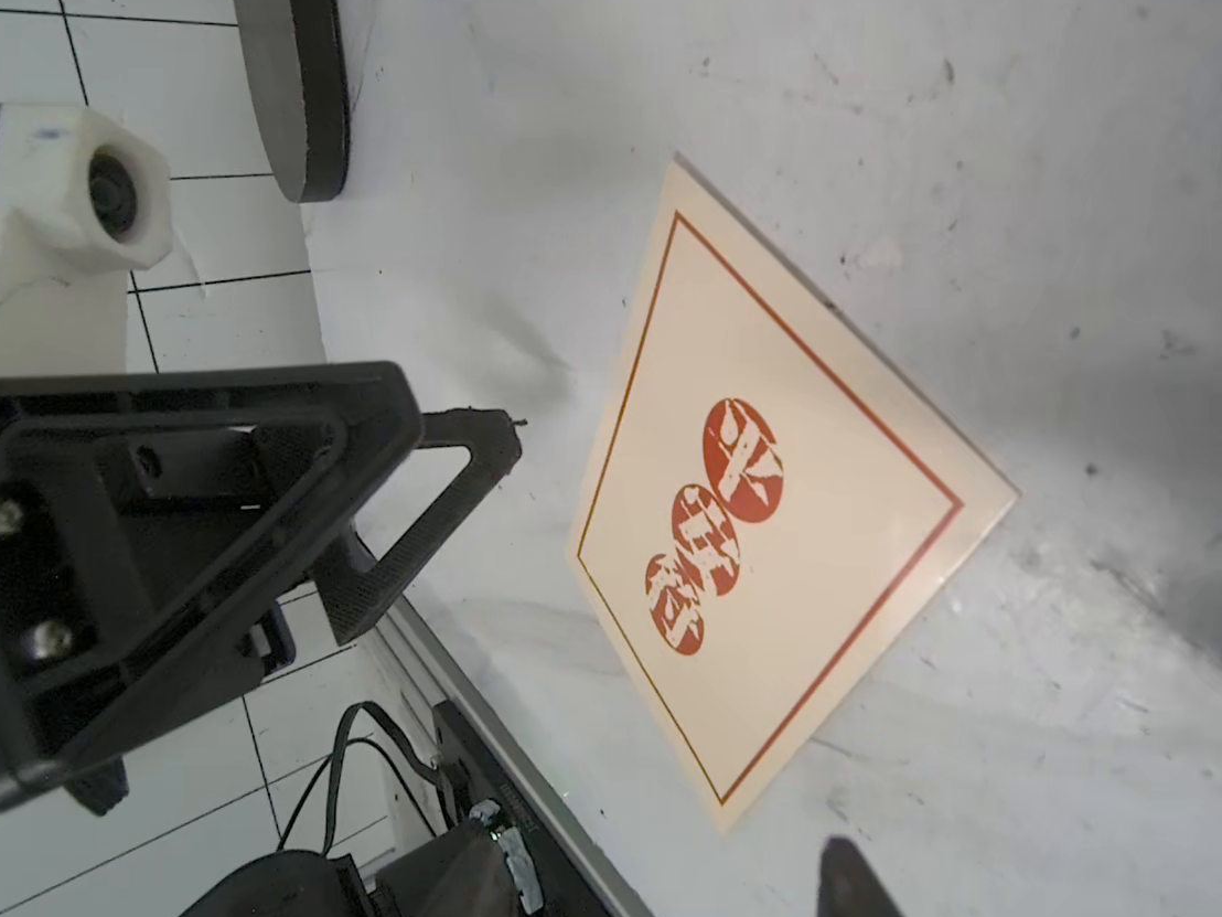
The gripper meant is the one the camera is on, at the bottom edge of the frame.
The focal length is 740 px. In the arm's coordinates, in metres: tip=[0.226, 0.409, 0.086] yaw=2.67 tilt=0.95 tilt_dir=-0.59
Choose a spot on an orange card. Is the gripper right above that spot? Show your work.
Orange card: pixel (792, 497)
Spot straight below the gripper: (978, 671)
Error right in the picture ≈ -0.046 m
Error up in the picture ≈ 0.016 m
Picture right, in the arm's axes = (cos(yaw), sin(yaw)) = (cos(2.67), sin(2.67)) = (-0.891, 0.454)
Picture up, in the arm's axes = (-sin(yaw), cos(yaw)) = (-0.454, -0.891)
Move = error right × picture right + error up × picture up = -0.046 × (-0.891, 0.454) + 0.016 × (-0.454, -0.891) = (0.034, -0.035) m
Goal = tip + move = (0.226, 0.409) + (0.034, -0.035) = (0.260, 0.374) m
Length of the move = √(0.034² + (-0.035)²) = 0.049 m
Lined up (within 0.02 m)? 0.049 ≥ 0.02, so no
